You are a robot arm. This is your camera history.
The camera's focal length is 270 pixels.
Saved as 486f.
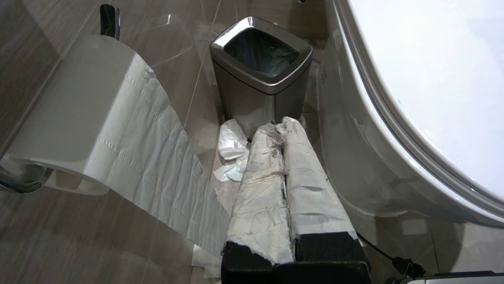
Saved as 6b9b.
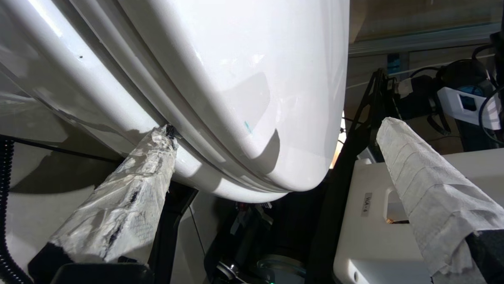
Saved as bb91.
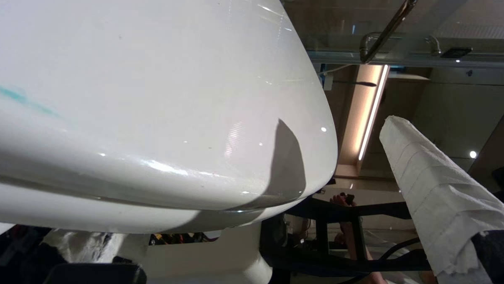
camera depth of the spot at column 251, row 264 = 0.33m
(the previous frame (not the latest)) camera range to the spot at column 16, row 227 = 0.42m
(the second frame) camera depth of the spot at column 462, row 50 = 1.15m
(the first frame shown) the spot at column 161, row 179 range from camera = 0.26m
